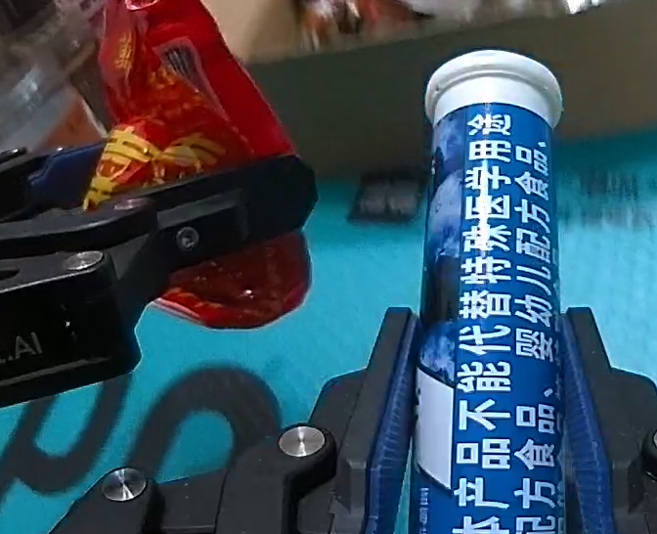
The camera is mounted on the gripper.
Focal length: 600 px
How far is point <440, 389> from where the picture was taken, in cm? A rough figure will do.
10 centimetres.
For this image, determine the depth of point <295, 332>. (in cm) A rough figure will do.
27 centimetres.
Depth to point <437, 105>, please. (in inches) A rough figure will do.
5 inches.
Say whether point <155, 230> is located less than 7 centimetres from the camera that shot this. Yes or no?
No.
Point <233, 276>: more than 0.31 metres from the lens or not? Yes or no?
No.
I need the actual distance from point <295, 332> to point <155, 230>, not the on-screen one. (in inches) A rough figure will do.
6 inches.
